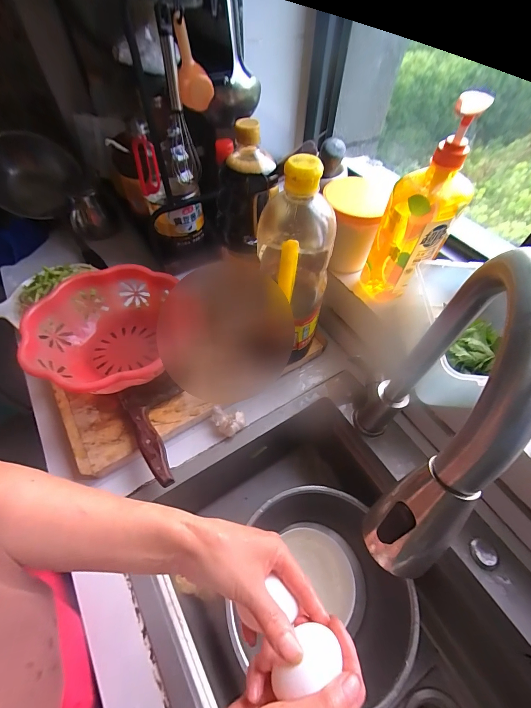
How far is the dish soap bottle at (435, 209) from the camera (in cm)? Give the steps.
Endpoints: (494, 96), (366, 293)
Actual size ≈ 34.1 cm
Size in pixels = sqrt((494 - 366)^2 + (293 - 96)^2) = 235 px
Focal length ≈ 310 px
Distance = focal length * actual size / size in pixels = 310 * 34.1 / 235 = 45.0 cm
